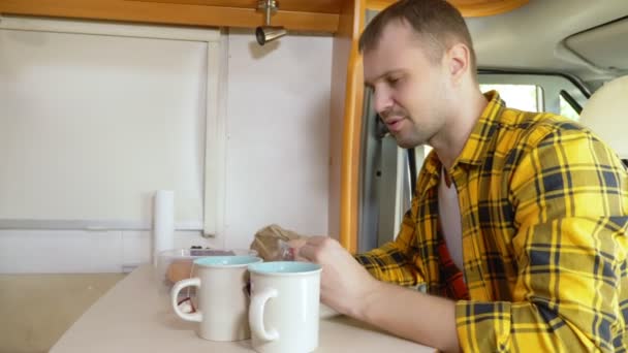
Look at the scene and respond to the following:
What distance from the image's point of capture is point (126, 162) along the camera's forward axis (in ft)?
5.07

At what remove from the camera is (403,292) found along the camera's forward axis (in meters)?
0.64

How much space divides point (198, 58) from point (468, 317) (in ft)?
4.04

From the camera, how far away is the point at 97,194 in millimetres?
1531

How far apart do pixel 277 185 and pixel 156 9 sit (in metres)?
0.62

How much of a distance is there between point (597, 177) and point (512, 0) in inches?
33.3

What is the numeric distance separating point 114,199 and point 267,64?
0.62m

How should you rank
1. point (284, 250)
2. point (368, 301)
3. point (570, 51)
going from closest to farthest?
point (368, 301) < point (284, 250) < point (570, 51)

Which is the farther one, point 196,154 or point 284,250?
point 196,154

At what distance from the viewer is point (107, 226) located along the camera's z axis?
5.03ft

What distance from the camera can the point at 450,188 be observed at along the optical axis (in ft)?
3.07

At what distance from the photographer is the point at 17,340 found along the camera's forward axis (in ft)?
4.95

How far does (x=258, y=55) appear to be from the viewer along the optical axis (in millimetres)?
1597

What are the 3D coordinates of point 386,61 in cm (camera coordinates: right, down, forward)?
(12, -19, 84)

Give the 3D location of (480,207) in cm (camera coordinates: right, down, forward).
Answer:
(25, 5, 77)

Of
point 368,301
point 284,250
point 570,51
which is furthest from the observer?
point 570,51

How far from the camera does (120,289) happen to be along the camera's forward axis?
0.90m

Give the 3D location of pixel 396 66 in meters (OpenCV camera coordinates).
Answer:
(0.13, -0.18, 0.83)

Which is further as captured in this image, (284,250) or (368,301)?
(284,250)

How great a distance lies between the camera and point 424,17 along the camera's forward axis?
869 millimetres

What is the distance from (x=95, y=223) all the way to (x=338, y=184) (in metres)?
0.73

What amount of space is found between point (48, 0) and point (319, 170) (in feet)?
2.96

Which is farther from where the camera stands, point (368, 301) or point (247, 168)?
point (247, 168)
